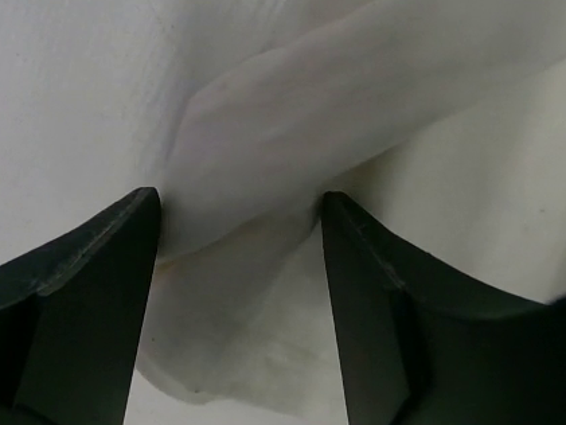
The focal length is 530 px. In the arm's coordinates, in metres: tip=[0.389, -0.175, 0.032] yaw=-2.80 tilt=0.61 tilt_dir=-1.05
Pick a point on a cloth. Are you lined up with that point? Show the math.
Cloth: at (265, 148)
Where the gripper would land, going straight down: (241, 197)
Gap right in the image ~ 0.007 m
Gap up in the image ~ 0.016 m
Image right, in the arm's axes = (cos(yaw), sin(yaw)) = (cos(-2.80), sin(-2.80)) = (-0.942, -0.335)
Image up, in the arm's axes = (-sin(yaw), cos(yaw)) = (0.335, -0.942)
Move = gap right * image right + gap up * image up = 0.007 * (-0.942, -0.335) + 0.016 * (0.335, -0.942) = (-0.001, -0.017) m
Target = tip + move = (0.389, -0.175) + (-0.001, -0.017) = (0.388, -0.192) m
Length of the move = sqrt((-0.001)**2 + (-0.017)**2) = 0.017 m
Lined up (within 0.02 m)? 0.017 < 0.02, so yes
